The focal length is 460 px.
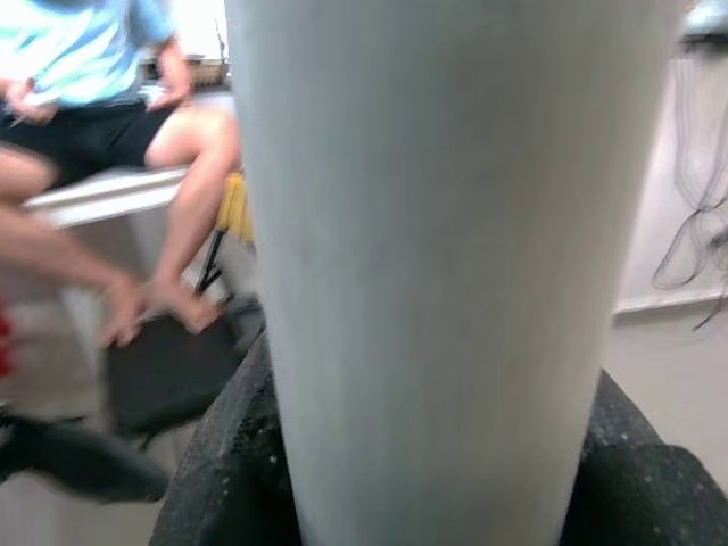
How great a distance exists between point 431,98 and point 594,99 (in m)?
0.02

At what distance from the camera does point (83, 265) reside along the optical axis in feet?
3.14

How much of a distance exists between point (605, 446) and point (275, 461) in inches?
1.76

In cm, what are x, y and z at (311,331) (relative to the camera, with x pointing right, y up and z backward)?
(-0.7, -0.8, -5.7)

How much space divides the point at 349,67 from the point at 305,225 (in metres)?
0.02

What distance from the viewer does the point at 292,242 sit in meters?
0.06

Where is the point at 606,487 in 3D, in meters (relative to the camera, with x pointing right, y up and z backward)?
(0.031, -0.028, -0.060)

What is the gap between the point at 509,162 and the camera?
0.05 meters

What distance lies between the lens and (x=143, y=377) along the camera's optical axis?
2.920 feet

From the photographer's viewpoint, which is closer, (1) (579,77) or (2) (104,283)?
(1) (579,77)

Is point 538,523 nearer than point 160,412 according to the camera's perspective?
Yes

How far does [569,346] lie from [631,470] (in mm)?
20

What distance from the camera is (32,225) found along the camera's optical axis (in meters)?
0.92

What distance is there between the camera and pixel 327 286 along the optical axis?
5.4cm

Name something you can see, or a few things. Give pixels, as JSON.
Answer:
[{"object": "seated person", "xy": [104, 137]}]

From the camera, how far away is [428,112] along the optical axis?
0.145 feet

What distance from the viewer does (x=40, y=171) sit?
0.97 meters

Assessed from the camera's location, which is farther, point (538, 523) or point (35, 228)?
point (35, 228)
